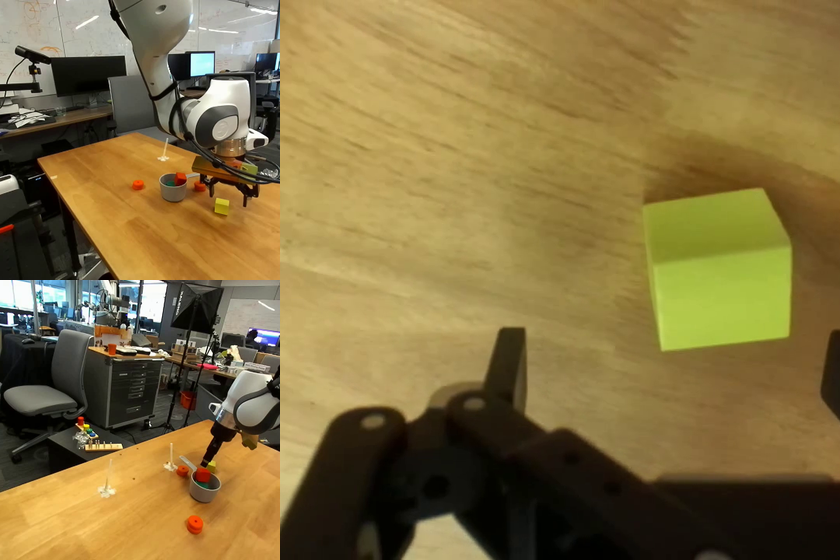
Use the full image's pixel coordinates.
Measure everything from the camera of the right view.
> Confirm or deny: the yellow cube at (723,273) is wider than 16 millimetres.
Yes.
